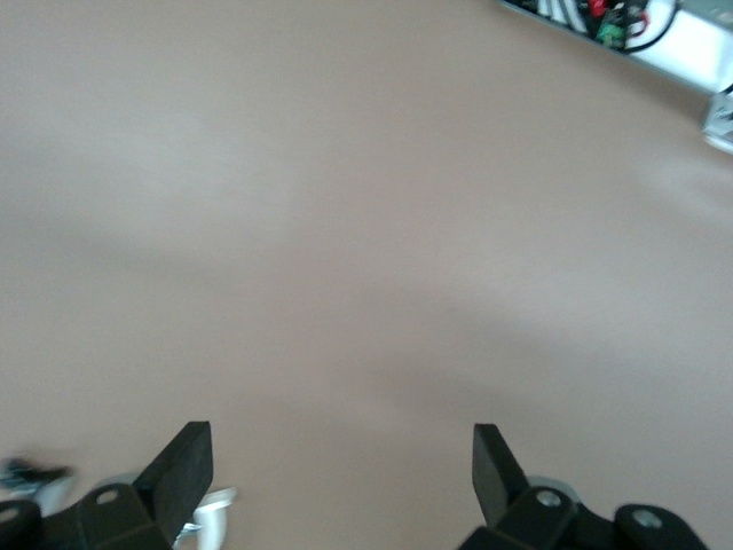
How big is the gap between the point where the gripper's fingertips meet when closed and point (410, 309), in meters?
0.312

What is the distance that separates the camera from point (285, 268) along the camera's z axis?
457 millimetres

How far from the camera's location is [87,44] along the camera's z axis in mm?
422

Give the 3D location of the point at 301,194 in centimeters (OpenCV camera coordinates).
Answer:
(-6.9, -8.7, 45.0)

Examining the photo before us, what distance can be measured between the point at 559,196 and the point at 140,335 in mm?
461

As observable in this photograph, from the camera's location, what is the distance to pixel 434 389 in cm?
48.1

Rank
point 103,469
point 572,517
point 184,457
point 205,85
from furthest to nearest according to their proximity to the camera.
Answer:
1. point 103,469
2. point 205,85
3. point 184,457
4. point 572,517

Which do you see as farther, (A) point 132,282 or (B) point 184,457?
(A) point 132,282

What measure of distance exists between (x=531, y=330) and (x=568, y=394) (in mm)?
87

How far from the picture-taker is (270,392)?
0.469 metres

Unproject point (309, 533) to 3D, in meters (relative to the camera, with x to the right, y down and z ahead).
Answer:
(-0.067, 0.281, 0.488)

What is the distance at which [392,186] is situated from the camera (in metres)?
0.456

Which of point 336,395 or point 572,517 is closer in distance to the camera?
point 572,517

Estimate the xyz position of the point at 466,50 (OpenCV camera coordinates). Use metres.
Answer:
(0.098, -0.232, 0.448)

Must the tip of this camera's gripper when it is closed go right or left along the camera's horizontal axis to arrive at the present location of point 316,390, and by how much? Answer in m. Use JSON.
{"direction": "left", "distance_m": 0.047}

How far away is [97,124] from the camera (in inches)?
16.93

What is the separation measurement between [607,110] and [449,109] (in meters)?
0.170

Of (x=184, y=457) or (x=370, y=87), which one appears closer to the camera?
(x=184, y=457)

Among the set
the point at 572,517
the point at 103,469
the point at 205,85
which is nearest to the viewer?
the point at 572,517

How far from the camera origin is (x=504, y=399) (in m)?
0.488

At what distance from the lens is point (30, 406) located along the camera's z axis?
0.453 m

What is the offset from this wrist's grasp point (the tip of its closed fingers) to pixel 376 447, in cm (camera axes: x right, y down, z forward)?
(1.7, 12.1, 31.9)

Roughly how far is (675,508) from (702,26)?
1.758ft

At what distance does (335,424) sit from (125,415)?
0.219 m

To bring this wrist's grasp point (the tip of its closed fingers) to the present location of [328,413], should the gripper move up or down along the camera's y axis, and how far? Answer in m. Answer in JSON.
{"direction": "down", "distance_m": 0.081}

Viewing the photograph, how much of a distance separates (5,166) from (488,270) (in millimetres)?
493

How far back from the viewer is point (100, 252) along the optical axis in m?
0.442
